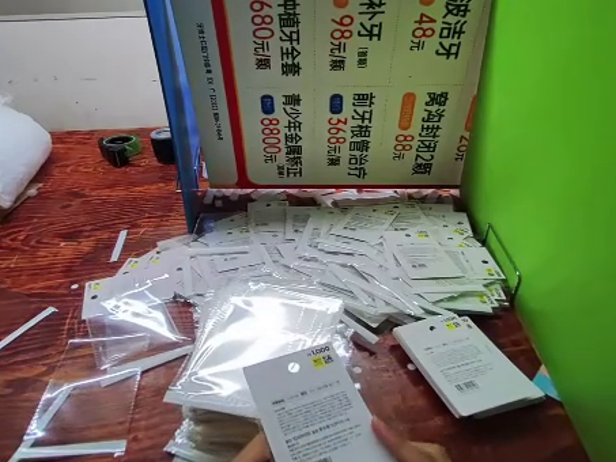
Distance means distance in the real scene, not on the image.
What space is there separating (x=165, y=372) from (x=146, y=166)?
0.747 meters

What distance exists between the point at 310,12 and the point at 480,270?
1.948ft

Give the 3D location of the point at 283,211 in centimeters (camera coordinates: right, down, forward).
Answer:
(-5.0, -5.8, 87.1)

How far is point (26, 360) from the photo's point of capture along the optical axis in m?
0.604

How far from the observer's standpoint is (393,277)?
67.5 cm

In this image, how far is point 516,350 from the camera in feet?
2.048

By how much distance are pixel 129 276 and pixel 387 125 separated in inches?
22.98

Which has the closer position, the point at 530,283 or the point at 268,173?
the point at 530,283

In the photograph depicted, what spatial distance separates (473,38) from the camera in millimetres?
656

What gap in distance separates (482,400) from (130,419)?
388 mm

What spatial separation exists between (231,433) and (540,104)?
57.1cm

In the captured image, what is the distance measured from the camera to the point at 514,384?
54.7cm

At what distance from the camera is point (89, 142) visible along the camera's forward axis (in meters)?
1.274

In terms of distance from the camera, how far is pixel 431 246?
75.0 centimetres

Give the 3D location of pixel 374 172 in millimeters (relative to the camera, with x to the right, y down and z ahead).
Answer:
(138, -169, 897)

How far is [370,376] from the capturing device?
0.580 m

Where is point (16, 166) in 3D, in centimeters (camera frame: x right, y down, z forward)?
(-66.3, -19.4, 92.0)

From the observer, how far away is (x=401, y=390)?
57.3 cm

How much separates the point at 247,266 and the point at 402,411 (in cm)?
32.4
